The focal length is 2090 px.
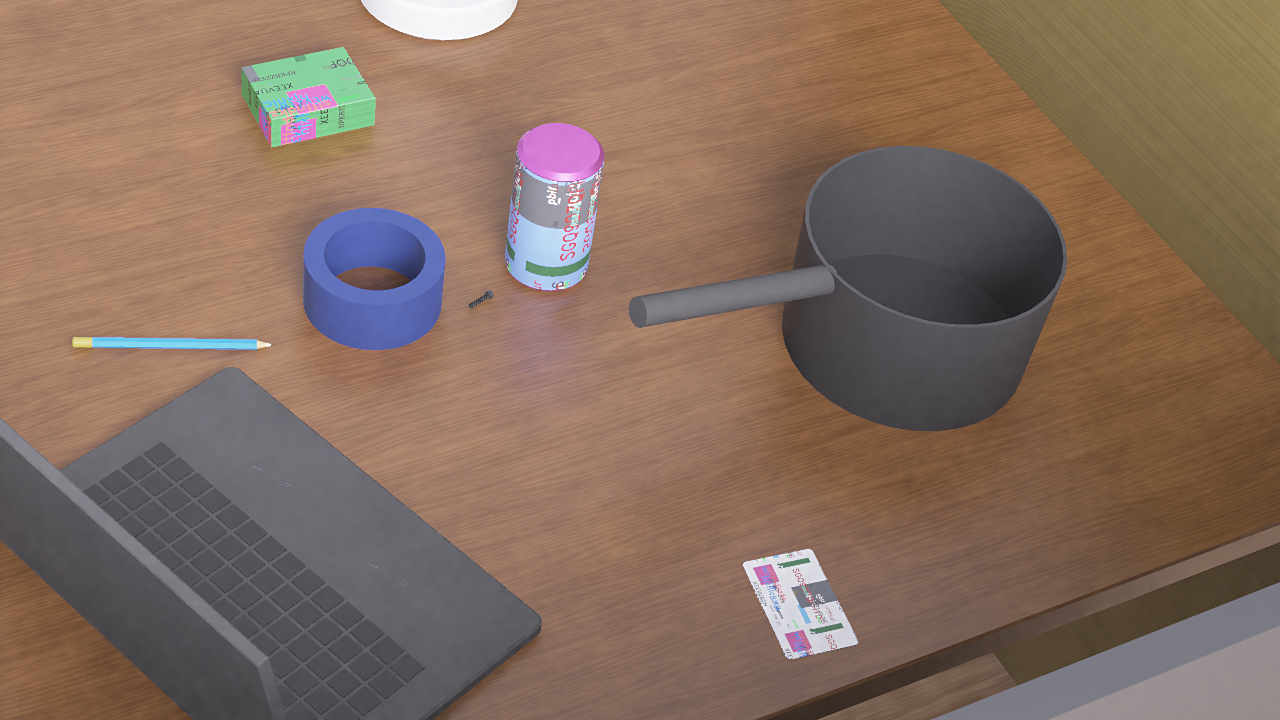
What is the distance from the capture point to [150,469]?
1443 mm

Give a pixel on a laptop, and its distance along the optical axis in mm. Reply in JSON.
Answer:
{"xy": [261, 561], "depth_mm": 1401}

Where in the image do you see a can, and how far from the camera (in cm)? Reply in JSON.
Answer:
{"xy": [553, 206], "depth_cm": 156.6}

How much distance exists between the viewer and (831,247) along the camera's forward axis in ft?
5.509

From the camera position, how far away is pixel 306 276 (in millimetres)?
1557

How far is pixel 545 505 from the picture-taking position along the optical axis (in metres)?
1.483

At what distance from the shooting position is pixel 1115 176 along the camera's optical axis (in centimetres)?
189.0

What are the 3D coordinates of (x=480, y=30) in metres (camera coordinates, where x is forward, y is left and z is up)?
(1.841, 0.141, 0.290)

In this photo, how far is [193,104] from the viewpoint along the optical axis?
5.693 feet

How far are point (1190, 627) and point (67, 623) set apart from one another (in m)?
0.752

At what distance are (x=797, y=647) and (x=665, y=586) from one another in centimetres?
10.0

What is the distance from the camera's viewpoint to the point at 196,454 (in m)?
1.459

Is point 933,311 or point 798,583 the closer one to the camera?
point 798,583

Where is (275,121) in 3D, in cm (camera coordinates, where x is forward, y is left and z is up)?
(169.2, 29.5, 19.3)

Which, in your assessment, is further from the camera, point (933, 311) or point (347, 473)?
point (933, 311)

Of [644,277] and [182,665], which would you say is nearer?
[182,665]

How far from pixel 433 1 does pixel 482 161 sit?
17.7 cm

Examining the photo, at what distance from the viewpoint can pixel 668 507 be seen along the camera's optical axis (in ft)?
4.910

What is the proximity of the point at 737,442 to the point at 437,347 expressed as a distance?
0.780ft
